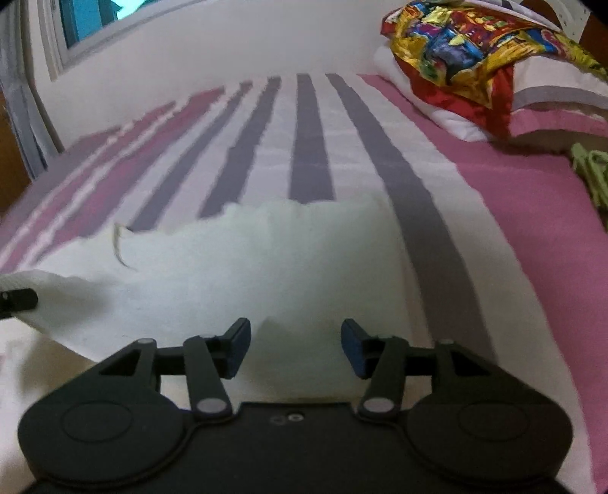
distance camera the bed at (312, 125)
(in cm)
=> From the viewpoint of this photo, the bed at (312, 125) is 46.1 centimeters away.
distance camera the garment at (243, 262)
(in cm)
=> From the viewpoint of this photo, the garment at (243, 262) is 23.1 centimeters away.
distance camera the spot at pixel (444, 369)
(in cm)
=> From the viewpoint of this photo, the spot at pixel (444, 369) is 6.9 centimeters away.
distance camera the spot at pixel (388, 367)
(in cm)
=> From the viewpoint of this photo, the spot at pixel (388, 367) is 7.3 centimeters away.
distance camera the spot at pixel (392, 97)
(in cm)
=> From the viewpoint of this photo, the spot at pixel (392, 97) is 57.3 centimeters away.
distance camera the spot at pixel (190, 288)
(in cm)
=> From the viewpoint of this photo, the spot at pixel (190, 288) is 21.8 centimeters away.
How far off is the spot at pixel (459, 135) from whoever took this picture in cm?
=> Along the camera's viewing axis, the spot at pixel (459, 135) is 38.8 centimeters out.
